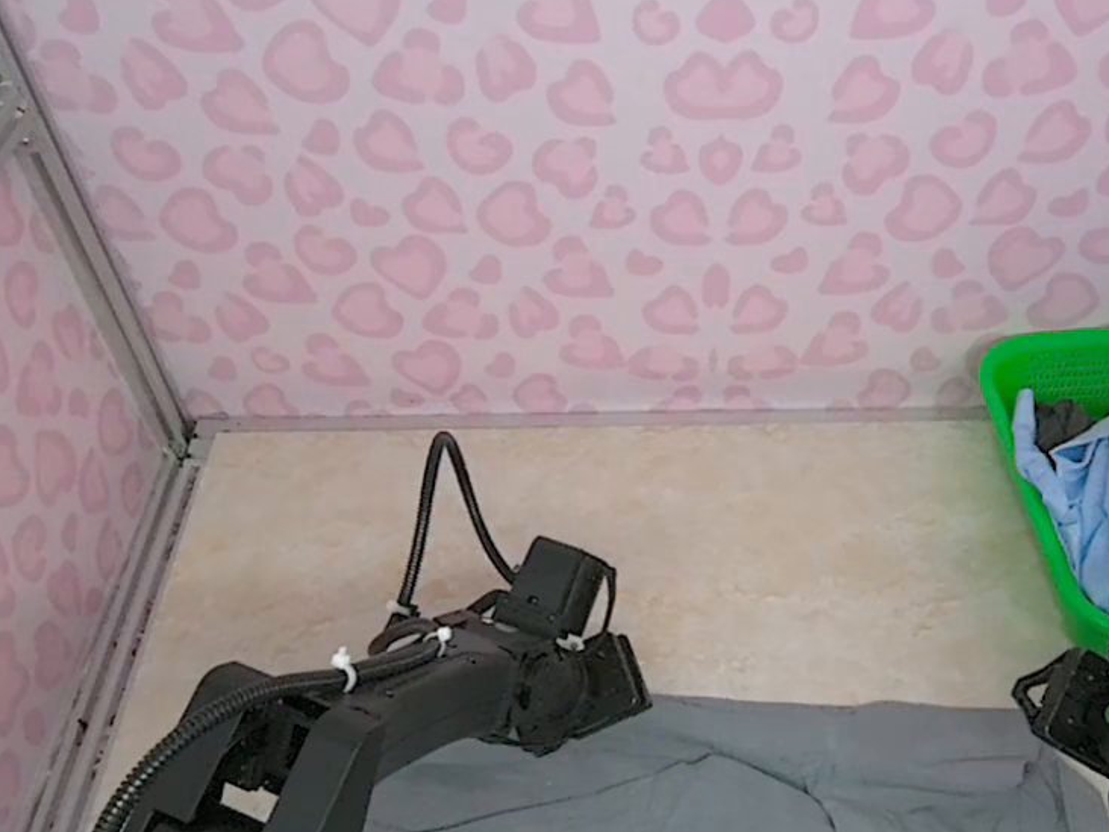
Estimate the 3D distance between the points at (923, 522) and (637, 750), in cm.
38.6
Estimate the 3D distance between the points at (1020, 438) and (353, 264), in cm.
66.5
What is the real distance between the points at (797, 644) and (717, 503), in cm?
18.3
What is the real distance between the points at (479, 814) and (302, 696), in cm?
40.9
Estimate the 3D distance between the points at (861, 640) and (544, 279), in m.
0.469
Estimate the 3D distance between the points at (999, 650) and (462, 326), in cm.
62.0
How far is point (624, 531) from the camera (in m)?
1.134
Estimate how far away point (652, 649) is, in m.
1.051
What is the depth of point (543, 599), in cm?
79.5
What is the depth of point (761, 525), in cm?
114.0
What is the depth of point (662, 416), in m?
1.260
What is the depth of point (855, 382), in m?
1.233
